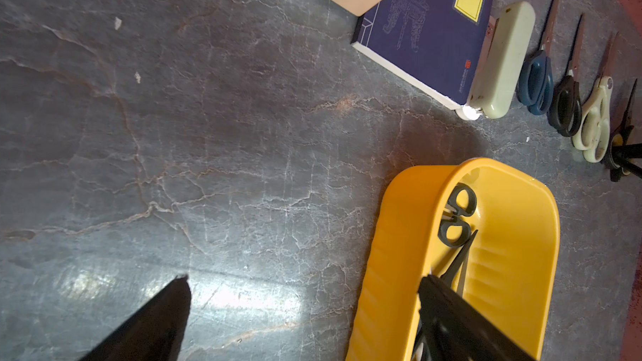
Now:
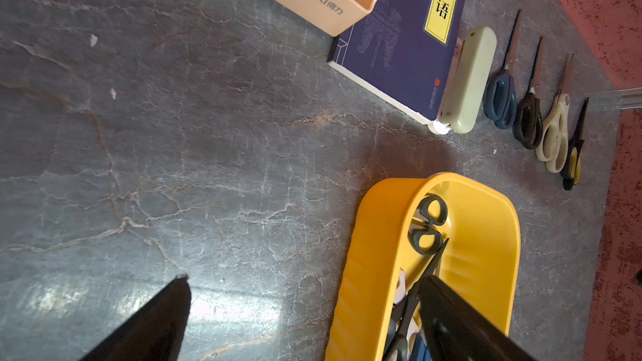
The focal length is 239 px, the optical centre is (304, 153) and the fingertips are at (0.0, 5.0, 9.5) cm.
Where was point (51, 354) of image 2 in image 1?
[86, 333]
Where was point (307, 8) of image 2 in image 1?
out of view
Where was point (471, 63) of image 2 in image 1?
[506, 42]
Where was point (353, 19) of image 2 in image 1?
out of view
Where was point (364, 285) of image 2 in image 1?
[390, 275]
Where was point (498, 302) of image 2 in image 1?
[533, 297]
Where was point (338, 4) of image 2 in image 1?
out of view
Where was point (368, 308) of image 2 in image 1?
[394, 298]
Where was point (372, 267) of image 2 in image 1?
[399, 256]
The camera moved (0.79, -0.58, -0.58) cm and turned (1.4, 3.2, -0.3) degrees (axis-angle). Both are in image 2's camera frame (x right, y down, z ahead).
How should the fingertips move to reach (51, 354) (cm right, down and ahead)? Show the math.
Match in image 1: (86, 333)
Lens distortion: small
Without the rotation = (86, 333) rotated by (-1.4, -3.2, 0.3) degrees = (54, 352)
Parallax in x = 54 - 51 = 3 px, too small to triangulate
Depth by eye ≈ 13.3 cm
Right of the camera ≈ -14.1 cm
Down from the camera ≈ 10.5 cm
From the fingertips = (right, down, depth) - fingertips = (-14.1, 10.5, 13.3) - (0.0, 5.0, 9.5) = (-14.1, 5.5, 3.8) cm
Would the fingertips close on that exact spot? no
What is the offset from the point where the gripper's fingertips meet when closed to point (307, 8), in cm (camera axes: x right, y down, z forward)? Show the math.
Match in image 1: out of view, so can't triangulate
Depth by eye ≈ 17.9 cm
Right of the camera ≈ 0.2 cm
Down from the camera ≈ -10.2 cm
From the fingertips = (right, down, depth) - fingertips = (0.2, -10.2, 17.9) - (0.0, 5.0, 9.5) = (0.2, -15.2, 8.4) cm
Would the fingertips close on that exact spot? no
